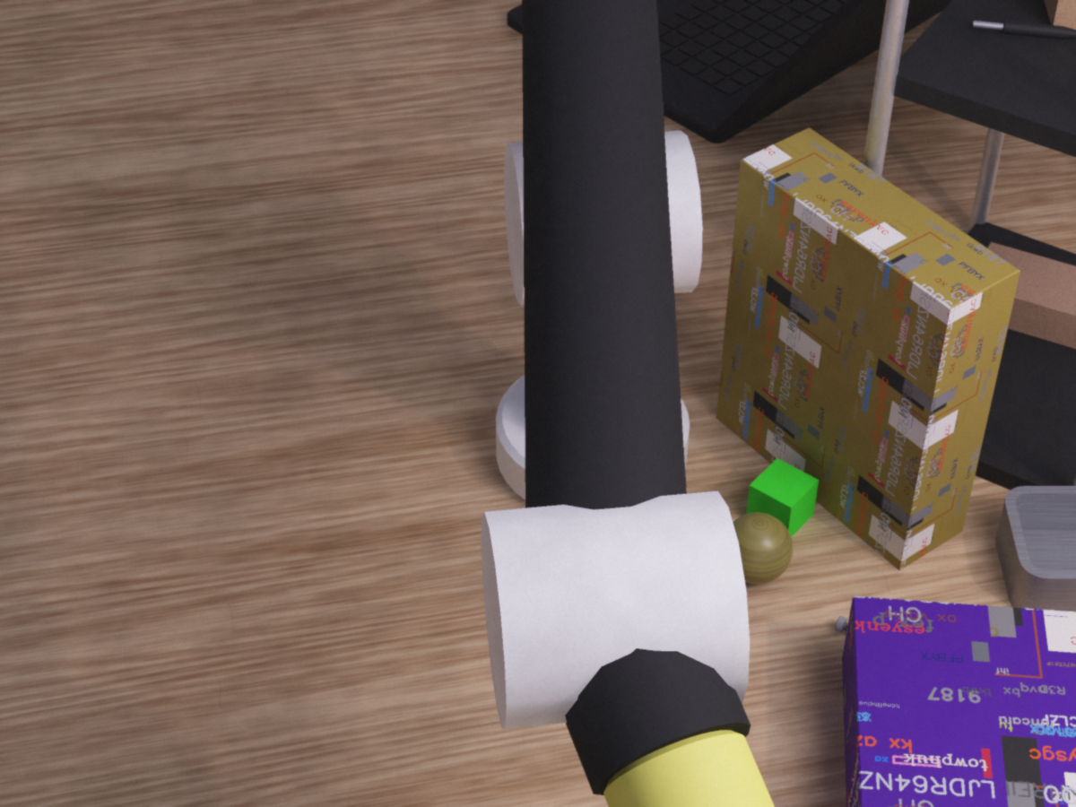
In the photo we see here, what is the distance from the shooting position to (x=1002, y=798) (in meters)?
1.027

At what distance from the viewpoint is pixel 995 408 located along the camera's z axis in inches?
51.36

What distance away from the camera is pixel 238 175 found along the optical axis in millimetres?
1506

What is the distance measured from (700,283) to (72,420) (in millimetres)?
445

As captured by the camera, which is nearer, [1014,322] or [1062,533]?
[1062,533]

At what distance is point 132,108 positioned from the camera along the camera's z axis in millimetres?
1570

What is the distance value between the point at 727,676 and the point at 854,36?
783 mm

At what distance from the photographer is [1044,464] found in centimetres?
126.6

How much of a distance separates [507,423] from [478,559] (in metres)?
0.093

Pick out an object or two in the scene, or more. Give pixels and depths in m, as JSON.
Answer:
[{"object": "cube", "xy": [784, 495], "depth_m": 1.221}]

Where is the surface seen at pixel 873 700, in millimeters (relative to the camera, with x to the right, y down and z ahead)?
(180, 160, 1073)

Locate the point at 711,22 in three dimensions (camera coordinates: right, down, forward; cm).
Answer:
(14.3, -31.3, 164.4)

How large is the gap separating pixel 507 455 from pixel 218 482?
0.610 feet

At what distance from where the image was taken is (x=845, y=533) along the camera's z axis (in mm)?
1240

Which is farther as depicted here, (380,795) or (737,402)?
(737,402)

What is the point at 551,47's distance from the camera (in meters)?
1.009

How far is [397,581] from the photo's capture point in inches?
47.52

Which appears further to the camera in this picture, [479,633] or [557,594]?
[479,633]
